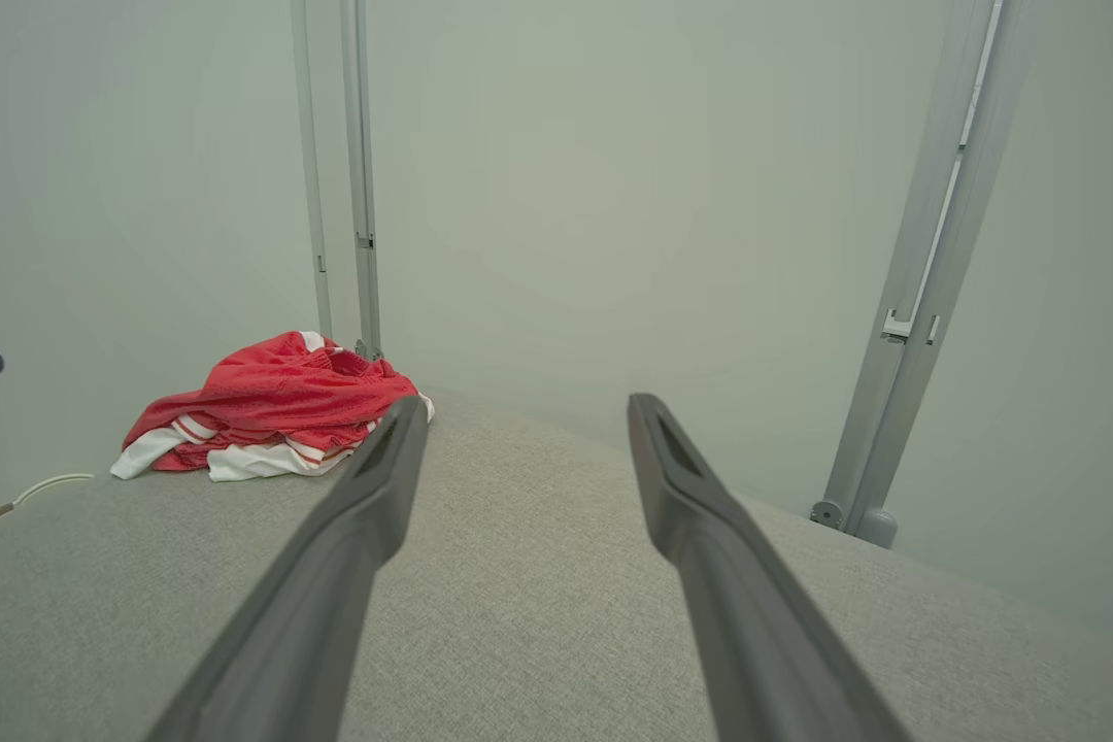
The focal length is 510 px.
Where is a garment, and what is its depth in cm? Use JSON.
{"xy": [291, 403], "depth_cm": 44.7}
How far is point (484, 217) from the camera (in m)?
0.941
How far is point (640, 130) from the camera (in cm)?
72.2
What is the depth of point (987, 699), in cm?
26.1
